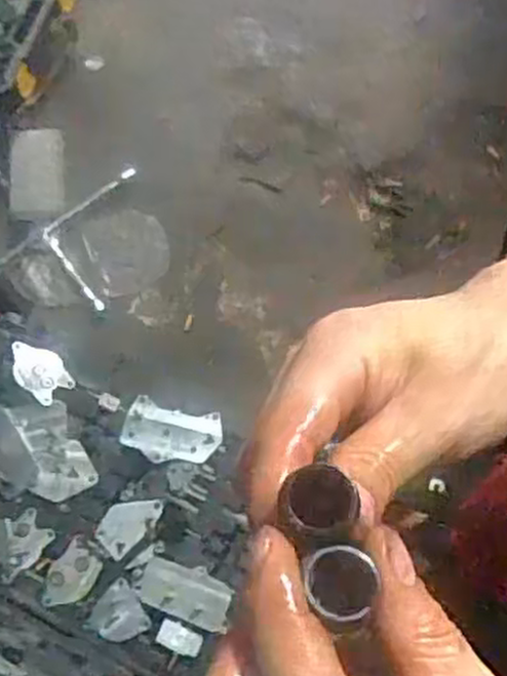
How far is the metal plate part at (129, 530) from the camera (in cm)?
136.0
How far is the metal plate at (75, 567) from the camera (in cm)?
134.8
